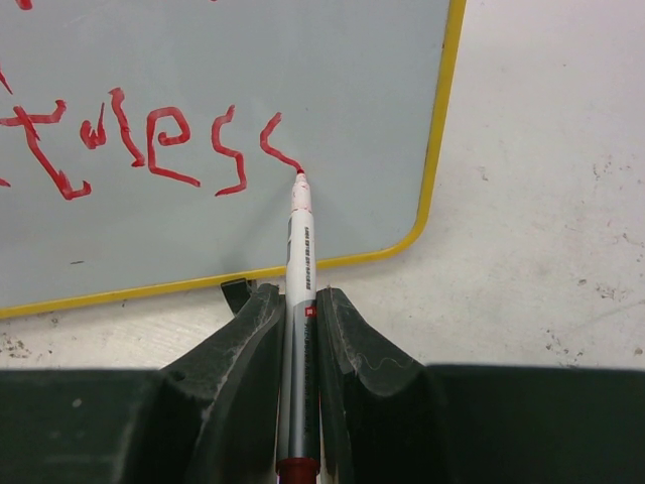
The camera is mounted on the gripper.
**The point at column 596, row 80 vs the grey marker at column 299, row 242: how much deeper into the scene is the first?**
Roughly 7.6 in.

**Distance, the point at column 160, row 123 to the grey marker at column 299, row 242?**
Roughly 2.9 in.

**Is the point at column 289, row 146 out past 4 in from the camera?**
Yes.

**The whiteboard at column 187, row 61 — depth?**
Roughly 6.1 in.

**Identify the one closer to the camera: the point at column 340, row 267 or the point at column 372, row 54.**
The point at column 372, row 54.

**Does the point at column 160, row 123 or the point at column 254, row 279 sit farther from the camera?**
The point at column 254, row 279.

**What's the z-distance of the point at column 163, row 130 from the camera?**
Roughly 6.7 in.

